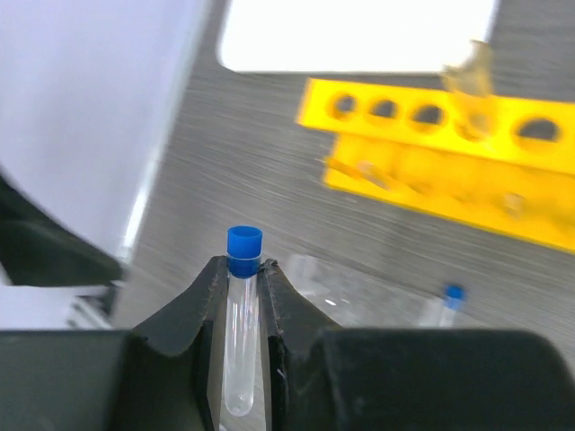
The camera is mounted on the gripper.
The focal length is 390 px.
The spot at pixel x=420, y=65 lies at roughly 0.367 metres from the camera.
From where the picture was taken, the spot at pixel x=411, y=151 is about 0.352 metres away.
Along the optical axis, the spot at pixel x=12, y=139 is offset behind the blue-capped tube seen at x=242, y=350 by 0.304 metres.
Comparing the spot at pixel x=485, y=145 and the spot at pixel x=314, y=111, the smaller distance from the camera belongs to the spot at pixel x=485, y=145.
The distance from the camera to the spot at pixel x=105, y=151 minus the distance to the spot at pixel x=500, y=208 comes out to 0.246 metres.
